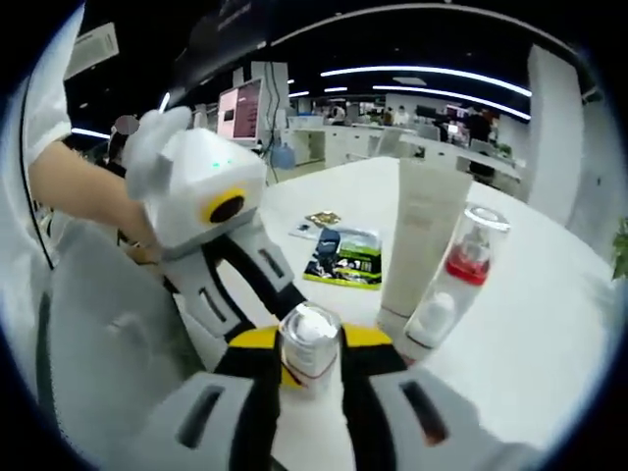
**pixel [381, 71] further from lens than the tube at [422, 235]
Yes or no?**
yes

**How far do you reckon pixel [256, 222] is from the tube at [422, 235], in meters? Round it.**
0.13 meters

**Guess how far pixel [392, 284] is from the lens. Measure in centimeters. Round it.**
19 centimeters

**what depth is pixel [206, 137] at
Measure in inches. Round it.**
4 inches

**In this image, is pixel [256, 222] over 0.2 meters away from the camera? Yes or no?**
no

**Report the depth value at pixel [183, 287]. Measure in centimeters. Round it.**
11 centimeters

